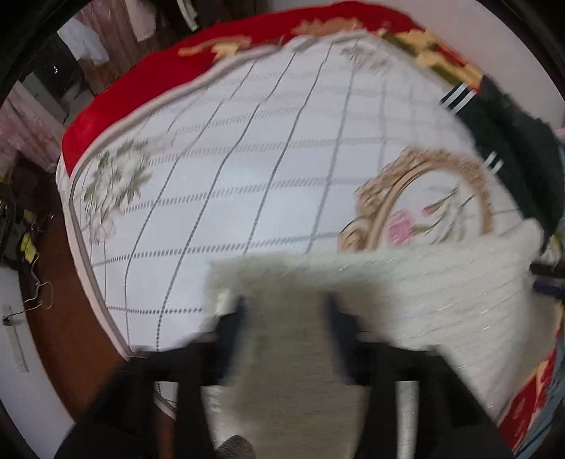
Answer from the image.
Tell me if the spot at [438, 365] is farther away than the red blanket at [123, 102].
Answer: No.
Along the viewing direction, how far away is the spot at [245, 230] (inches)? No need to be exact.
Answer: It's about 8 in away.
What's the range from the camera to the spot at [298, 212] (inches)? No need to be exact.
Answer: Approximately 8 in.
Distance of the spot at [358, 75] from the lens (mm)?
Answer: The camera is 290 mm from the spot at [358, 75].
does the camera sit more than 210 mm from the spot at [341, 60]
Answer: Yes.
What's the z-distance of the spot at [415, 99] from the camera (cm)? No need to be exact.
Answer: Approximately 27 cm.
